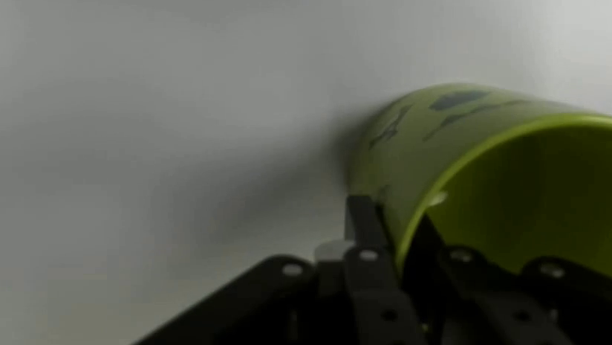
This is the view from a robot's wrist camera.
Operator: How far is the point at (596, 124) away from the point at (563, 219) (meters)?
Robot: 0.081 m
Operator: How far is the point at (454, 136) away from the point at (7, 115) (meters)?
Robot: 0.177 m
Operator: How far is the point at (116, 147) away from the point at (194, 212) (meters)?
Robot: 0.043 m
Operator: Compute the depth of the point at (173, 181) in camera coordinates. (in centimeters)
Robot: 23.3 cm
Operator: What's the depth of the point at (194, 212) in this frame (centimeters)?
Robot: 23.9 cm
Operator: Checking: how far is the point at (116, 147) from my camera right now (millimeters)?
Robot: 226 mm
